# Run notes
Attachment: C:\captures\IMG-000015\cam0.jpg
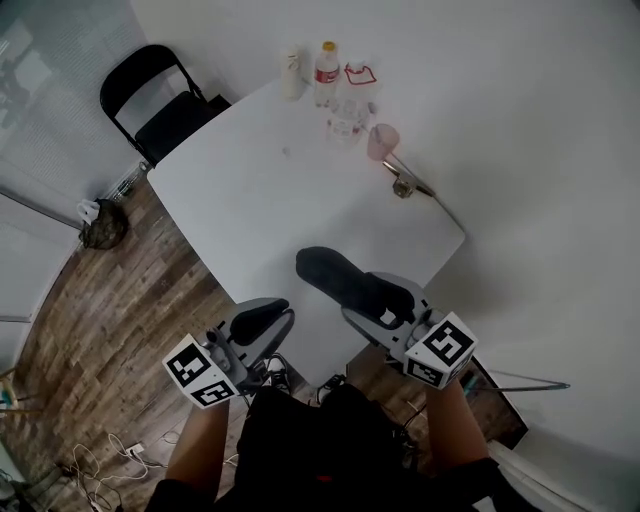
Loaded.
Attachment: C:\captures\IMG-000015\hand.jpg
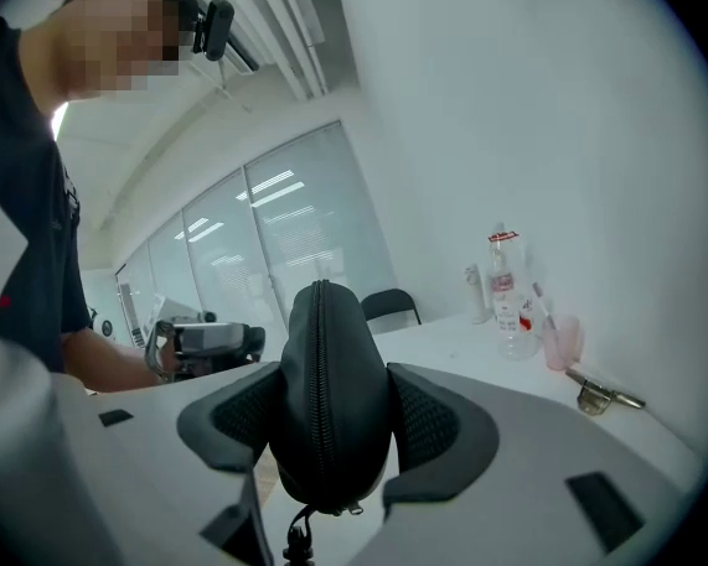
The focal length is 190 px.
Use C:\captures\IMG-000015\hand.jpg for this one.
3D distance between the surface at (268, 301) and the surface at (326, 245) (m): 0.82
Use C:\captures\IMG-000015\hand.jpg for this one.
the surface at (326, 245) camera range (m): 1.61
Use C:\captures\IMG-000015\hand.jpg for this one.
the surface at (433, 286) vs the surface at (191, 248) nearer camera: surface at (433, 286)
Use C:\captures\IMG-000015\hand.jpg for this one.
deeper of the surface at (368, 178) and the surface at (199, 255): surface at (199, 255)
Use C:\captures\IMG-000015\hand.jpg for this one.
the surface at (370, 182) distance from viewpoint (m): 1.43
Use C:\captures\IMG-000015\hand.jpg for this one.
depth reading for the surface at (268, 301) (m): 1.76
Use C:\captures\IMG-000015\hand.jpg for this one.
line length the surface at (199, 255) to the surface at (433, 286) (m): 2.55
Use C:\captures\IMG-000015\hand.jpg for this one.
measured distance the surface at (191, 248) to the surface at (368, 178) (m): 2.23
